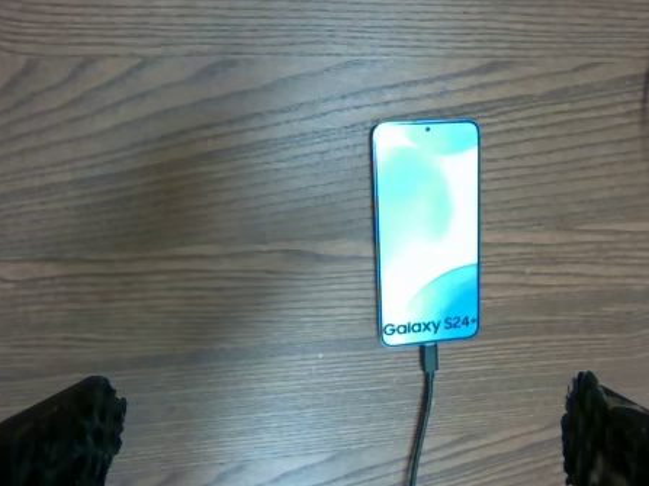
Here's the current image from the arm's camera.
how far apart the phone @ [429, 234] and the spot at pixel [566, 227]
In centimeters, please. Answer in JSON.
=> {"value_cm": 11.4}
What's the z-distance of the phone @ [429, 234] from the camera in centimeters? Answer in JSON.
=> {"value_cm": 32.7}
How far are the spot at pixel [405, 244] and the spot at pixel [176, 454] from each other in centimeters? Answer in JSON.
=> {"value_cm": 22.2}
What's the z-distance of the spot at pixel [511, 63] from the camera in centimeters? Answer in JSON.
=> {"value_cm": 32.1}
